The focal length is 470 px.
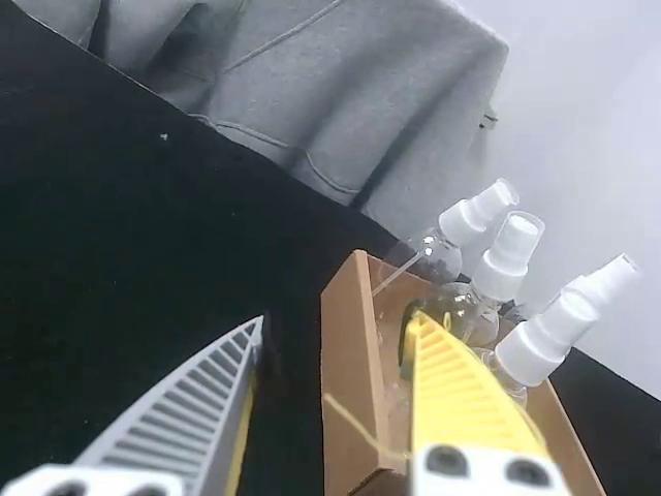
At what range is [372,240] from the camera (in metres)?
0.47

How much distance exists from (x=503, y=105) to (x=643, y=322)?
1.631 ft

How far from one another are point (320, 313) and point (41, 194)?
197 mm

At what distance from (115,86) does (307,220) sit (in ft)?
0.70

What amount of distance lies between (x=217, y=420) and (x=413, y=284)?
217 millimetres

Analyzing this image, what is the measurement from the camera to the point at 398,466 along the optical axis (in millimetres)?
203

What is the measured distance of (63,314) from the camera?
0.24 meters

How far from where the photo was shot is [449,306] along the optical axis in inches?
9.88

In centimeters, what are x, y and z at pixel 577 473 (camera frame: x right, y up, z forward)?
(15.4, -13.8, 28.1)

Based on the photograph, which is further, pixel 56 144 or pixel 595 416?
pixel 595 416

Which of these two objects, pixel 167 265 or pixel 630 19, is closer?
pixel 167 265

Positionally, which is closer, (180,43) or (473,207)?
(473,207)

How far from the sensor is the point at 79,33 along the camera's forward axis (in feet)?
2.12

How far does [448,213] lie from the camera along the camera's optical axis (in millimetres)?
269

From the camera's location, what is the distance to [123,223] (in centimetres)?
31.0

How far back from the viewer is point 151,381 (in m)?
0.24

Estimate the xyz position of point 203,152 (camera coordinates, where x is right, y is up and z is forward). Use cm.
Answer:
(-10.7, 8.3, 42.9)
